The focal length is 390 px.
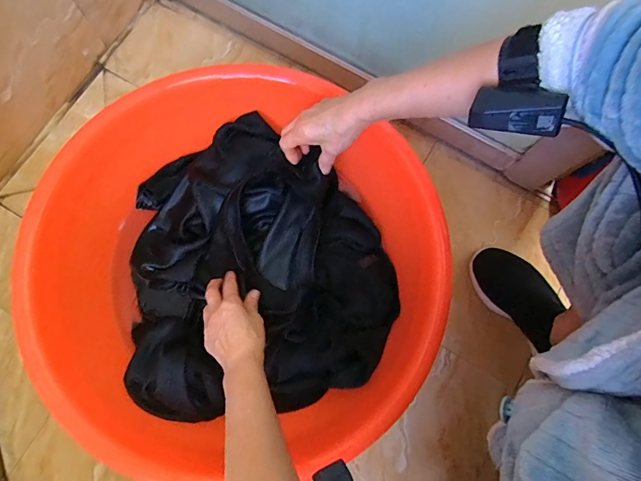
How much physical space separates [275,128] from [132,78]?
13.06 inches

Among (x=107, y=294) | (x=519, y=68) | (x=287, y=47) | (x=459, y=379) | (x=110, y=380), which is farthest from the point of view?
(x=287, y=47)

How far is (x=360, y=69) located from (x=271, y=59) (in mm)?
184

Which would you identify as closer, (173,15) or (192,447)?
(192,447)

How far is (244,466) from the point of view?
1.046ft

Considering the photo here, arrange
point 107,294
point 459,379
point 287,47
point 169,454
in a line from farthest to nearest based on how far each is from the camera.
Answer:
point 287,47 → point 459,379 → point 107,294 → point 169,454

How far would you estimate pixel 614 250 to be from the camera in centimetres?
32.2

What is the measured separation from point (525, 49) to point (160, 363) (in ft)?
1.683

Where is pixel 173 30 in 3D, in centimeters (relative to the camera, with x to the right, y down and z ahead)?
(-28.9, -41.2, 75.7)

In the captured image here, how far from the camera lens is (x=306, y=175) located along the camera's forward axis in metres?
0.554

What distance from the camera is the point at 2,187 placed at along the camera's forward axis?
67.2 centimetres

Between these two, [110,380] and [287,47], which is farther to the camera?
[287,47]

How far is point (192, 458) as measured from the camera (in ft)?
1.491

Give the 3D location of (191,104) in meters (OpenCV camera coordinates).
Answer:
(-0.188, -0.199, 0.563)

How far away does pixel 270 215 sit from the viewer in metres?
0.578

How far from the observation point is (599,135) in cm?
29.7

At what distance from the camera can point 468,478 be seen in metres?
0.595

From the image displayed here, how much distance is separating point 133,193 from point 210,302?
24.1 centimetres

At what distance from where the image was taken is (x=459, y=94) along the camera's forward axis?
36.6 centimetres

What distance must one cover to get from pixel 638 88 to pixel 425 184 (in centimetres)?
26.7

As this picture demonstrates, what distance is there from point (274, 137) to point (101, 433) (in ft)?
1.448

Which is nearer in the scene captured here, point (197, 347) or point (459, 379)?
point (197, 347)

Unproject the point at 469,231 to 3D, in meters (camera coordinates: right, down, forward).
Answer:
(0.259, -0.016, 0.670)
